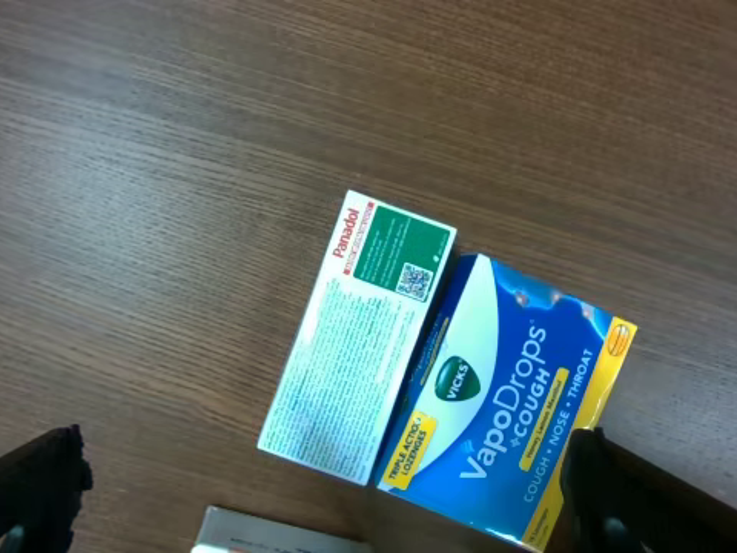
camera to the point at (700, 341) longer than camera to the point at (487, 329)? (Y/N) Answer: Y
Tell me by how much the point at (708, 139) is farther from the camera than the point at (421, 372). A rough figure will do. Tell me briefly. Answer: Estimated 5 centimeters.
Roughly how far is the point at (541, 314) from the point at (421, 372) in the actual scene? A rough figure will do. Answer in a sentence. Answer: They're about 6 centimeters apart.
